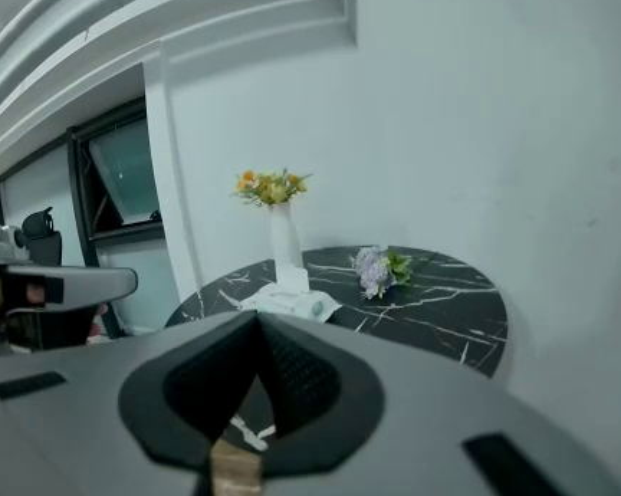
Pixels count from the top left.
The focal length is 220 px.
If you measured from the camera, would the pack at <292, 304> or pixel <88, 197> be closer? Tell me briefly.
Answer:
It's the pack at <292, 304>.
depth from camera for pixel <292, 137>
Tell me briefly.
Answer:
The camera is 851 mm from pixel <292, 137>.
Guess how far pixel <114, 253> is from the lens. Tell me briefly.
Answer:
1195 mm or so.
Tell me which of pixel <166, 301> and pixel <305, 81> is more distant from the lens. Tell me briefly.
Answer:
That would be pixel <166, 301>.
At what distance from the camera does pixel <328, 151> appear? Tell me briefly.
Answer:
Somewhere near 880 mm.
From where this photo was taken, how far away is pixel <453, 114>? Tell me briefly.
Answer:
Around 456 mm.
